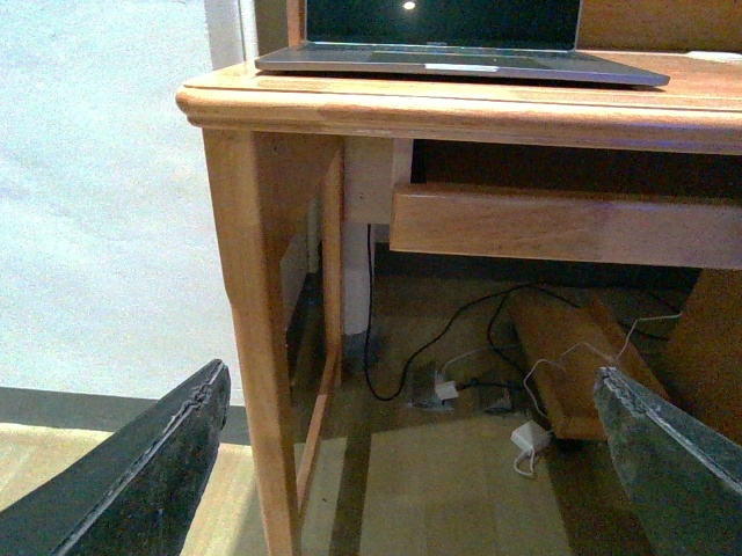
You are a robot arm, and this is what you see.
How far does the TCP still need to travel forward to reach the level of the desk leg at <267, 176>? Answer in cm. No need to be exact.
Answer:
26
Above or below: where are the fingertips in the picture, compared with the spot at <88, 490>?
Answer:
above
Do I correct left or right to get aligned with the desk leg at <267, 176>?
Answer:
left
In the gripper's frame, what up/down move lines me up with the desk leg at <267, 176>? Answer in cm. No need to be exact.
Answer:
down by 3
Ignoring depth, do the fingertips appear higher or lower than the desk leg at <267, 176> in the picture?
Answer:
lower
